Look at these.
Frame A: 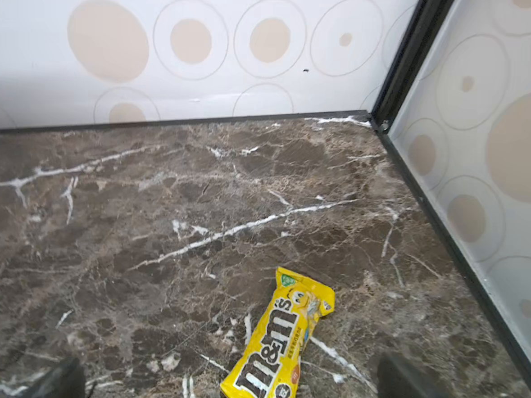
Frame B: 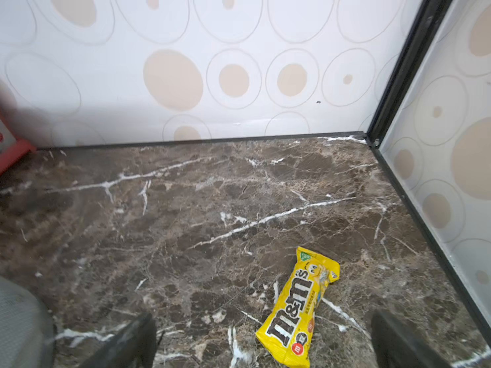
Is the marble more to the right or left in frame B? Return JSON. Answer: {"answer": "left"}
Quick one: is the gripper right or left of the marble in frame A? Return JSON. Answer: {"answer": "right"}
